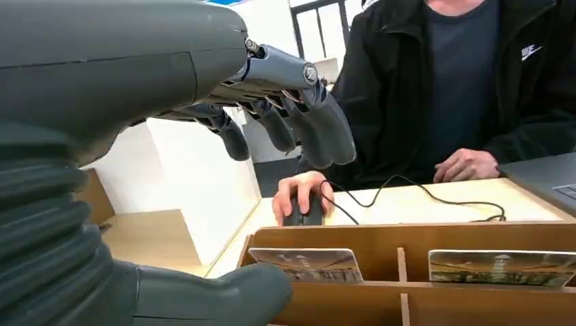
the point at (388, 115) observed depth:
65.1 centimeters
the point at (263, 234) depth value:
19.0 centimeters
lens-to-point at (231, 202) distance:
49.2 centimeters
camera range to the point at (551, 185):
37.3 centimeters
